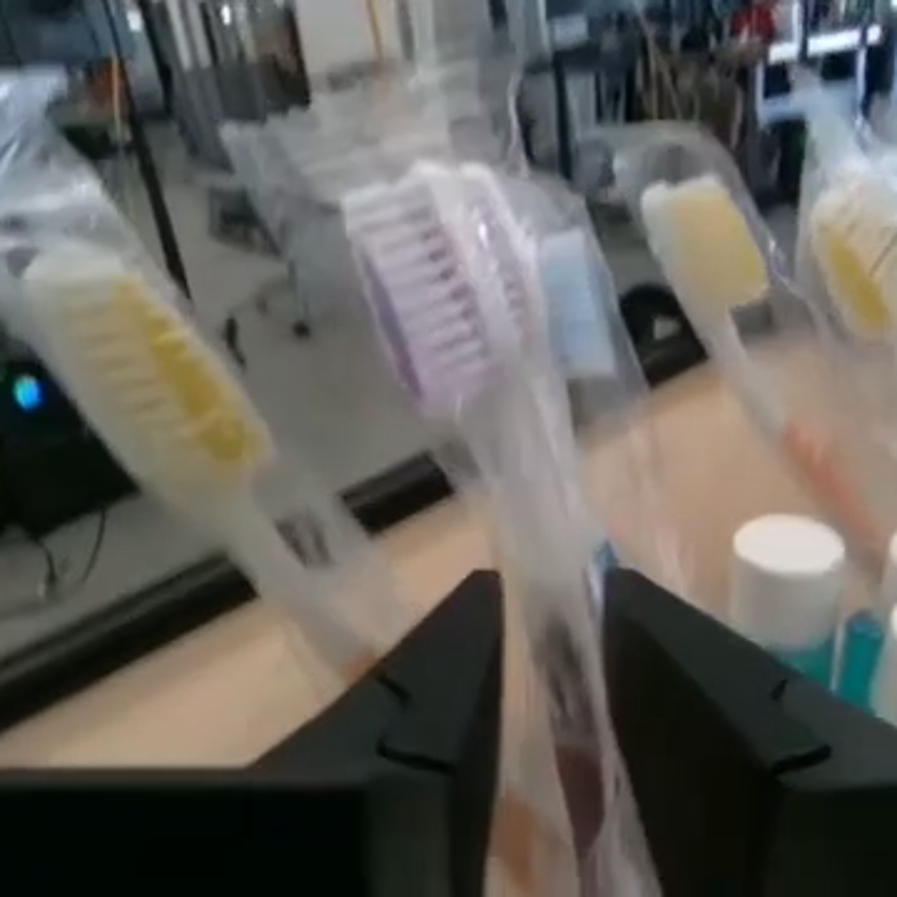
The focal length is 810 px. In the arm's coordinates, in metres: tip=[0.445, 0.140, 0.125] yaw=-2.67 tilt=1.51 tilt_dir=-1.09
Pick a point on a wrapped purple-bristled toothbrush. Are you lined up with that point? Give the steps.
Wrapped purple-bristled toothbrush: at (479, 352)
Spot straight below the gripper: (547, 606)
Gap right in the picture ≈ -0.007 m
Gap up in the picture ≈ 0.008 m
Picture right, in the arm's axes = (cos(yaw), sin(yaw)) = (cos(-2.67), sin(-2.67)) = (-0.891, -0.454)
Picture up, in the arm's axes = (-sin(yaw), cos(yaw)) = (0.454, -0.891)
Move = gap right * picture right + gap up * picture up = -0.007 * (-0.891, -0.454) + 0.008 * (0.454, -0.891) = (0.010, -0.004) m
New position = tip + move = (0.445, 0.140) + (0.010, -0.004) = (0.455, 0.136) m
Length of the move = sqrt(0.010^2 + (-0.004)^2) = 0.011 m
Lined up (within 0.02 m)? 0.011 < 0.02, so yes
